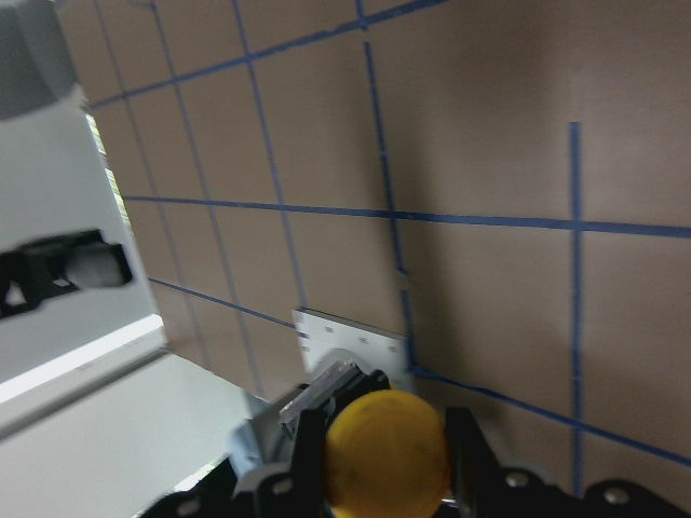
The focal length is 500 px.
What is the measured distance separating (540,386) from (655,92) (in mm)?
356

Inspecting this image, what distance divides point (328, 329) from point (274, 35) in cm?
47.2

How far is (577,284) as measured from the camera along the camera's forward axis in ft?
1.73

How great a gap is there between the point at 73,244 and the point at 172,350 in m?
1.32

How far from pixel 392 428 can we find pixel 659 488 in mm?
569

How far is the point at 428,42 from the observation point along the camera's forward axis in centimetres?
54.2

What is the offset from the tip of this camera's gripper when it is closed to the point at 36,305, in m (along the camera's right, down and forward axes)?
(-0.183, -0.032, 0.115)

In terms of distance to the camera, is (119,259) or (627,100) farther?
(627,100)

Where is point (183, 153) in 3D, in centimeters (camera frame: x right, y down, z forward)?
(-33.4, -21.4, 101.8)

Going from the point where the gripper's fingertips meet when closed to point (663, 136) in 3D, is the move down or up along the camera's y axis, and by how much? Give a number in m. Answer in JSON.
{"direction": "up", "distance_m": 0.161}

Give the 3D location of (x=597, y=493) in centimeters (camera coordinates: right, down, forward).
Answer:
(5.3, 4.9, 10.5)

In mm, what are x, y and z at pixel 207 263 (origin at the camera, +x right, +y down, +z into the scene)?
(-314, 11, 1126)

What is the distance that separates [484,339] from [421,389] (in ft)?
0.56

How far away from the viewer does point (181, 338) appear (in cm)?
142.6

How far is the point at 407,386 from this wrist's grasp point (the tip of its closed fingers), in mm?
640

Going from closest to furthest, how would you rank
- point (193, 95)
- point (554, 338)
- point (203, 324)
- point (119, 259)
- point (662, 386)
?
point (119, 259), point (662, 386), point (554, 338), point (193, 95), point (203, 324)

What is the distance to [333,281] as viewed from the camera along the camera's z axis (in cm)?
82.4

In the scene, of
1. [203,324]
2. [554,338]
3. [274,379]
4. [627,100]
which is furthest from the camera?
[203,324]

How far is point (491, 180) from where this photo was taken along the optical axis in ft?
1.81

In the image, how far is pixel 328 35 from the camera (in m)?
0.63

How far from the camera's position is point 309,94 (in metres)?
0.70

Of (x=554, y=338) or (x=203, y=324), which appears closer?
(x=554, y=338)

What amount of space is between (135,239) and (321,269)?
2.561 feet

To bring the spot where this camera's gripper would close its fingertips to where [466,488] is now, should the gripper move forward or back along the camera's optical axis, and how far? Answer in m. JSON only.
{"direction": "back", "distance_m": 0.030}

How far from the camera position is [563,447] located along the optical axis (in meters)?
0.62

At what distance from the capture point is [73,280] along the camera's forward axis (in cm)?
28.5

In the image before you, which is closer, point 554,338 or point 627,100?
point 627,100
